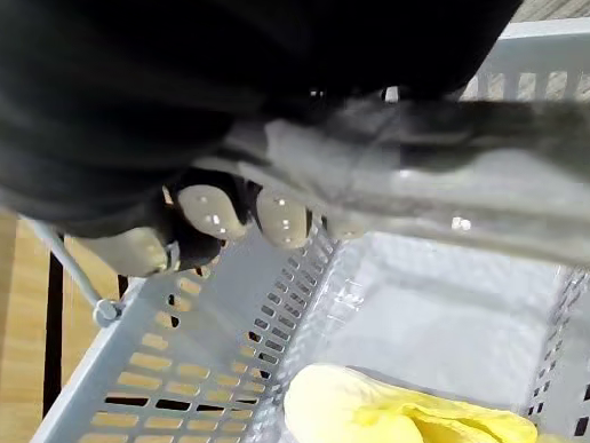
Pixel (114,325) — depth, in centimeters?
The depth is 19.4 centimeters.
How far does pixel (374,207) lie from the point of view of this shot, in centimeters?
Looks like 6.6 centimeters.
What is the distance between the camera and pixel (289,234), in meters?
Around 0.098 meters.
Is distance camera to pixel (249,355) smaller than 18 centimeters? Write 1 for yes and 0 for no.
0
